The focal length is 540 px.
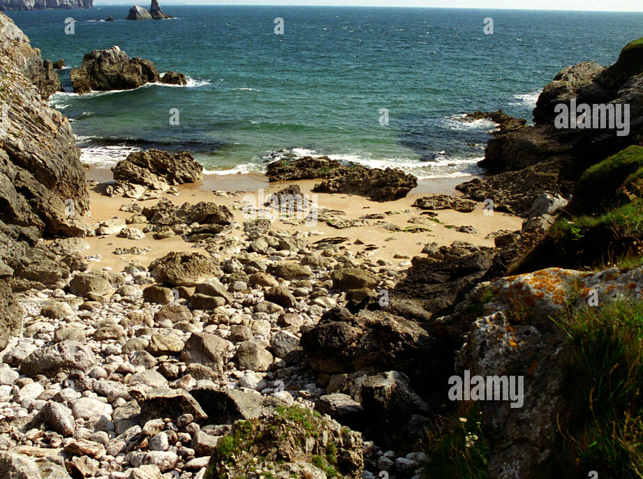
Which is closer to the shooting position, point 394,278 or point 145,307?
point 145,307

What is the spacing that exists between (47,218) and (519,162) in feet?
74.5

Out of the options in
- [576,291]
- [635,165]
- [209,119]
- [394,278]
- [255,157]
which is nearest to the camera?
[576,291]

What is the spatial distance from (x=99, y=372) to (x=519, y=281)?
21.8ft

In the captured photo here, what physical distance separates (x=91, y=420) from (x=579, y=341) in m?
6.26

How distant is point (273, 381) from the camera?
9139 millimetres

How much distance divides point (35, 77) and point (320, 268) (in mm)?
13596

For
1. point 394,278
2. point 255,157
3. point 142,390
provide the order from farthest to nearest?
point 255,157, point 394,278, point 142,390

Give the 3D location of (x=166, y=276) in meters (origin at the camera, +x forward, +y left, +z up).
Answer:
(12.67, 3.70, -0.88)

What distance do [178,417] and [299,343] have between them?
3.31 meters

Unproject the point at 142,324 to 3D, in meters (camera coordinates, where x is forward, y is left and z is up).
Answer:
(10.66, 3.60, -1.71)

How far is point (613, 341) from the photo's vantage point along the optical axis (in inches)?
163

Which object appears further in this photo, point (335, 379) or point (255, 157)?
point (255, 157)

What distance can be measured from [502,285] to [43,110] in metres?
14.8

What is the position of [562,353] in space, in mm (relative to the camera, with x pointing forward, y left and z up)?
(4489, -1913, -909)

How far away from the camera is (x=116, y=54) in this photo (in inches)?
2209

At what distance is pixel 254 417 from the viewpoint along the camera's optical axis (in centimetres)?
563

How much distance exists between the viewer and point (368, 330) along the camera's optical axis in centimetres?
922

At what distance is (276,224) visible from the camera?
19151mm

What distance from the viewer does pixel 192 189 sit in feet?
79.6

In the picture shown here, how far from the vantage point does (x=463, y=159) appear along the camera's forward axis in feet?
108

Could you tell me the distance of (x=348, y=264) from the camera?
15.1m

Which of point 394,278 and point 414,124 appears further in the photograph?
point 414,124
